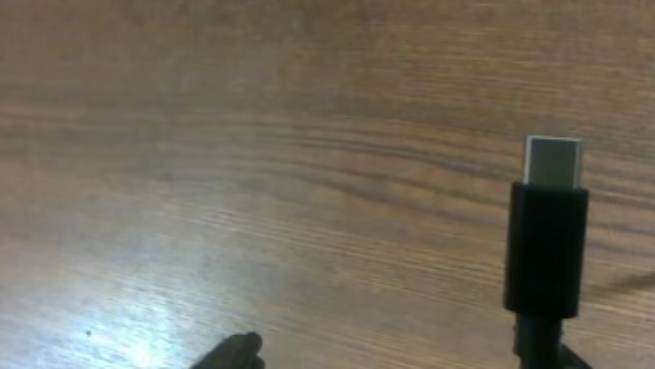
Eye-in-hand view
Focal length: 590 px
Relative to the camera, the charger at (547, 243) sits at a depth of 85 mm.
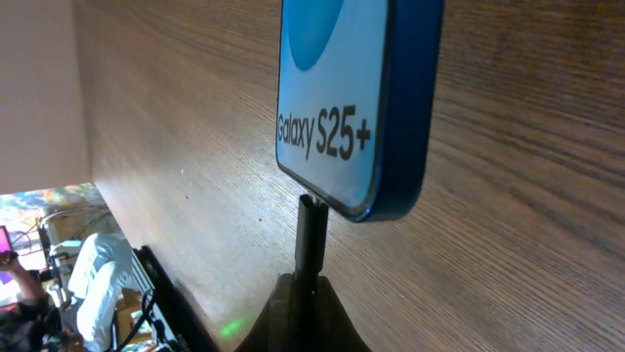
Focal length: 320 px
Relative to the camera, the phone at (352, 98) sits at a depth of 63 mm.
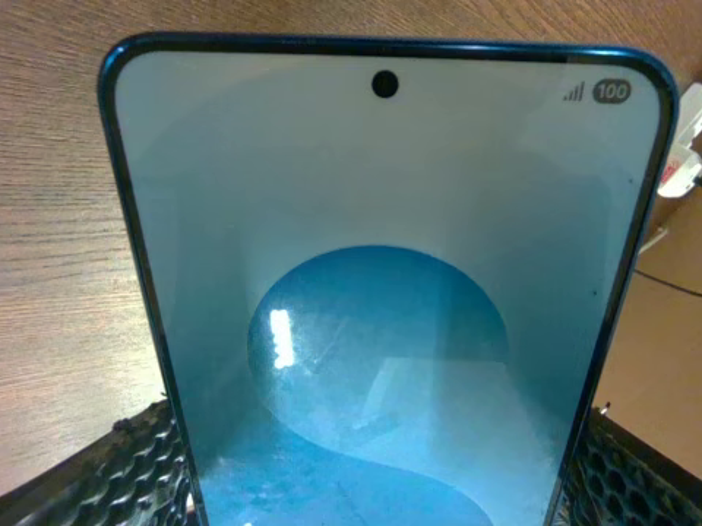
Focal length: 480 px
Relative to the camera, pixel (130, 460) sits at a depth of 78 mm.
